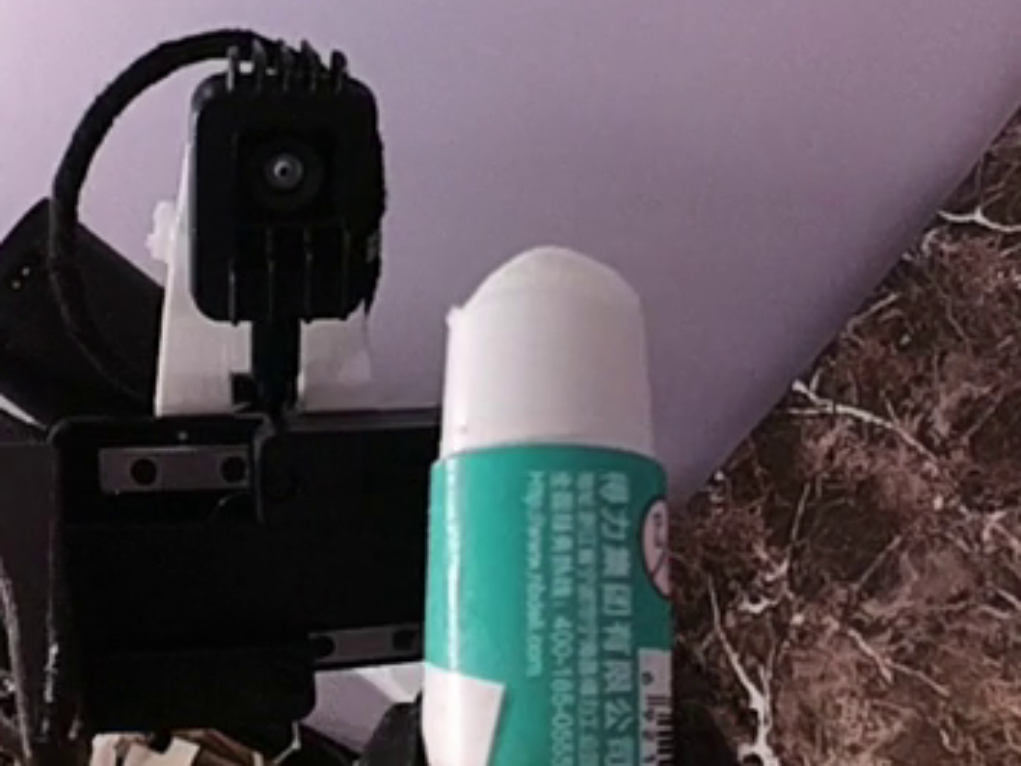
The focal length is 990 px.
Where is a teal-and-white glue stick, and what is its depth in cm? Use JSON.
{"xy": [548, 695], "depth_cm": 7.7}
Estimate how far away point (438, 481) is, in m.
0.093
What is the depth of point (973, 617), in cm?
43.8
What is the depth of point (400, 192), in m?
0.639
